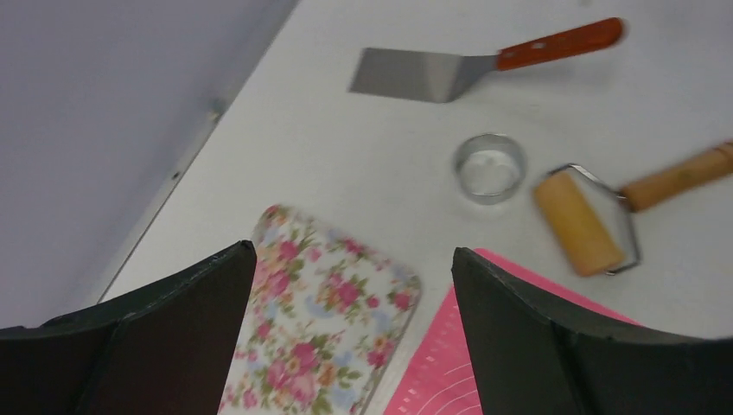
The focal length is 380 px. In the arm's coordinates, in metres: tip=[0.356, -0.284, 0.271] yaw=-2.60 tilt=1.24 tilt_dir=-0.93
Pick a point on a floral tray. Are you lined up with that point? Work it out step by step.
Floral tray: at (334, 296)
Spot straight below the gripper: (428, 310)
Offset right in the picture ≈ -0.102 m
Offset up in the picture ≈ 0.016 m
Picture right, in the arm's axes = (cos(yaw), sin(yaw)) = (cos(-2.60), sin(-2.60)) = (-0.857, -0.516)
Picture up, in the arm's axes = (-sin(yaw), cos(yaw)) = (0.516, -0.857)
Move = offset right · picture right + offset up · picture up = -0.102 · (-0.857, -0.516) + 0.016 · (0.516, -0.857) = (0.096, 0.039) m
New position = tip + move = (0.356, -0.284) + (0.096, 0.039) = (0.452, -0.245) m
Length of the move = √(0.096² + 0.039²) = 0.104 m
Lined up (within 0.02 m)? 0.104 ≥ 0.02, so no
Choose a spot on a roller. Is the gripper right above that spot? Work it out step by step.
Roller: at (594, 254)
Spot straight below the gripper: (428, 310)
Offset right in the picture ≈ 0.153 m
Offset up in the picture ≈ 0.042 m
Picture right, in the arm's axes = (cos(yaw), sin(yaw)) = (cos(-2.60), sin(-2.60)) = (-0.857, -0.516)
Picture up, in the arm's axes = (-sin(yaw), cos(yaw)) = (0.516, -0.857)
Move = offset right · picture right + offset up · picture up = 0.153 · (-0.857, -0.516) + 0.042 · (0.516, -0.857) = (-0.109, -0.115) m
New position = tip + move = (0.356, -0.284) + (-0.109, -0.115) = (0.247, -0.399) m
Length of the move = √((-0.109)² + (-0.115)²) = 0.158 m
Lined up (within 0.02 m)? 0.158 ≥ 0.02, so no
